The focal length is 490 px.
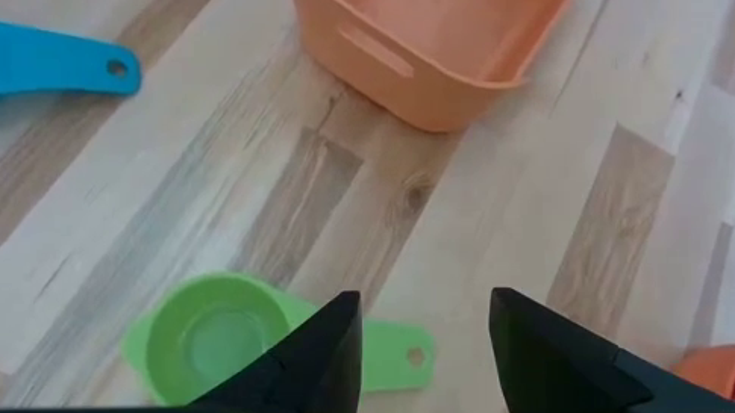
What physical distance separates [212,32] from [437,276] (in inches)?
7.82

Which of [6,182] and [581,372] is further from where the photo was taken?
[6,182]

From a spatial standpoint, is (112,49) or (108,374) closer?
(108,374)

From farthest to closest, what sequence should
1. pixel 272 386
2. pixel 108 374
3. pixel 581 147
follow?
1. pixel 581 147
2. pixel 108 374
3. pixel 272 386

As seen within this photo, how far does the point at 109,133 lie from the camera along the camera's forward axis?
0.883 feet

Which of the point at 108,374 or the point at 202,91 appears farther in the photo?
the point at 202,91

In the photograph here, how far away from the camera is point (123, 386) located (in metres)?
0.23

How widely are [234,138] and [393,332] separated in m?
0.14

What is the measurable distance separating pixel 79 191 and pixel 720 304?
0.38 meters

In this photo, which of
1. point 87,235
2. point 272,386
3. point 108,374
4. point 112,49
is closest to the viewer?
point 272,386

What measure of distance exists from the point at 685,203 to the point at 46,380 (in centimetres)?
38.0

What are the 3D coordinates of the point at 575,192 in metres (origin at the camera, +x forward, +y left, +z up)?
(0.308, -0.132, 0.009)

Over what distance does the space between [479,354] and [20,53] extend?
11.07 inches

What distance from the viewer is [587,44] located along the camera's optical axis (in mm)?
351

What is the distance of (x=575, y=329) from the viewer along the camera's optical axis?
8.0cm

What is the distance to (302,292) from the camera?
25.6 cm

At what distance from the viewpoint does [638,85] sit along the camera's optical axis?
34.6cm

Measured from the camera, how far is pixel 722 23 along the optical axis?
0.38 meters

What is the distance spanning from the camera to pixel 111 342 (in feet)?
0.76

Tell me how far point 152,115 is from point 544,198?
236mm

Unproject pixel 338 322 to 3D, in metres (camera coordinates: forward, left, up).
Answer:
(0.085, 0.005, -0.020)

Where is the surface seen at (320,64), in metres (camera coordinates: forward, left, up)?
(0.307, 0.029, 0.087)

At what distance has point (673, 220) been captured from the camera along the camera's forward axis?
1.030ft
